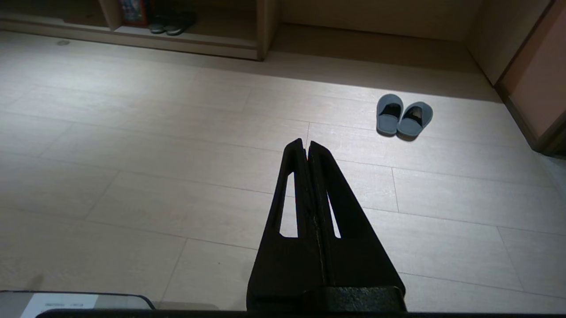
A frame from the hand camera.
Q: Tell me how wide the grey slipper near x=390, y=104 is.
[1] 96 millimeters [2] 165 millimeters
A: 1
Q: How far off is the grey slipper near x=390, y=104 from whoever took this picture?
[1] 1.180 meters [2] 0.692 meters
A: 1
